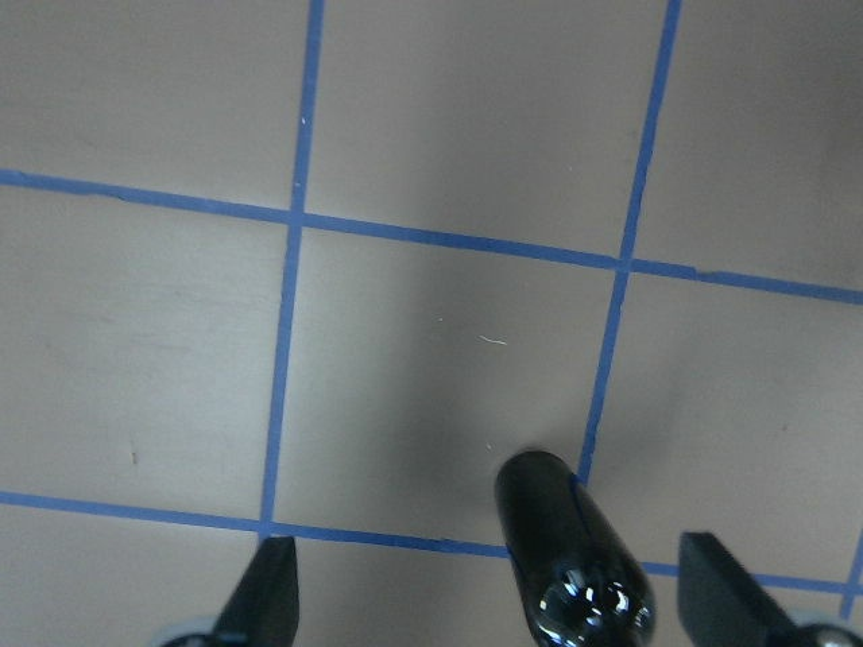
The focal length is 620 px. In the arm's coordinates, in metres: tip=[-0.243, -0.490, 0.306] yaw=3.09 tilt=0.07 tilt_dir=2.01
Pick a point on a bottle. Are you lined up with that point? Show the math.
Bottle: at (585, 592)
Where the gripper would land: (438, 333)
Error right in the picture: about 0.071 m
Error up in the picture: about -0.108 m
Picture right, in the arm's axes = (cos(yaw), sin(yaw)) = (cos(3.09), sin(3.09)) = (-0.999, 0.052)
Picture up, in the arm's axes = (-sin(yaw), cos(yaw)) = (-0.052, -0.999)
Move = error right * picture right + error up * picture up = 0.071 * (-0.999, 0.052) + (-0.108) * (-0.052, -0.999) = (-0.065, 0.112) m
Target = tip + move = (-0.243, -0.490) + (-0.065, 0.112) = (-0.308, -0.378) m
Length of the move = sqrt((-0.065)^2 + 0.112^2) = 0.129 m
Lined up (within 0.02 m)? 0.129 >= 0.02, so no
